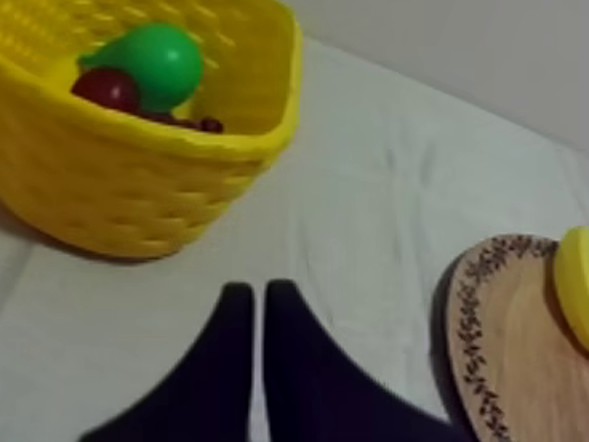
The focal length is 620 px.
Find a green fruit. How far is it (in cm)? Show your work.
Location: (157, 53)
Edges: (117, 38), (192, 90)
Span in the image = sqrt((192 - 117)^2 + (90 - 38)^2) = 91 px
Actual span: about 6.6 cm
Depth = focal length * actual span / span in the image = 620 * 6.6 / 91 = 45.0 cm
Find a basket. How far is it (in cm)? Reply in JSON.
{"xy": [119, 181], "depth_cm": 29.2}
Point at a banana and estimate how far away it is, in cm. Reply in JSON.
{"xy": [578, 287], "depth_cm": 42.1}
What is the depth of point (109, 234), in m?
0.322
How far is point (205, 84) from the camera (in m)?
0.460
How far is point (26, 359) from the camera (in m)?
0.278
